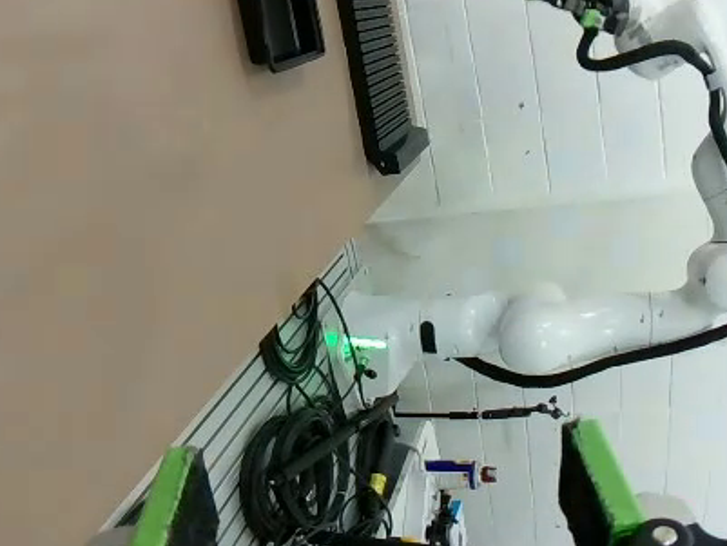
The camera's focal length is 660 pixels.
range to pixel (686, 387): 2.181 meters
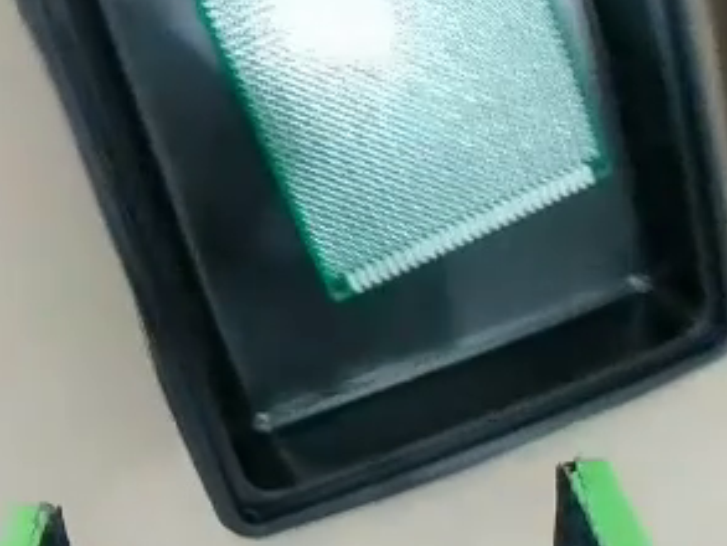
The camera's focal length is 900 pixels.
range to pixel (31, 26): 0.158 meters
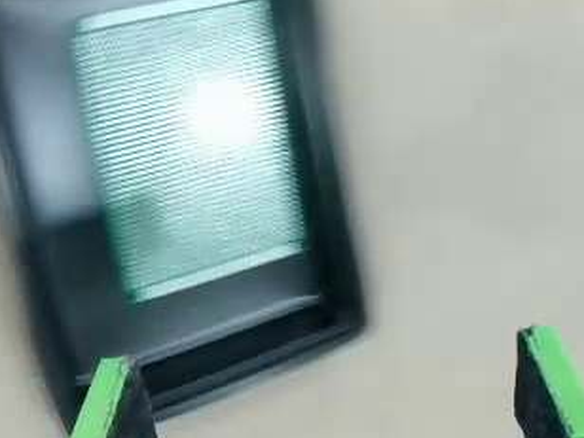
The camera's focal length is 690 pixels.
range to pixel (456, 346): 0.365 meters
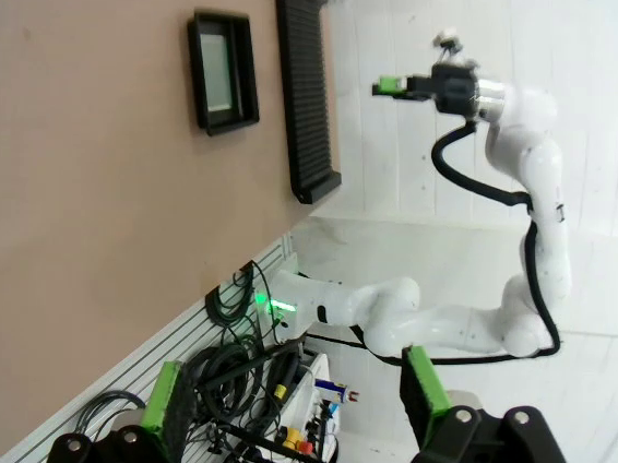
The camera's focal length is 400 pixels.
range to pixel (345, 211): 2.182 meters
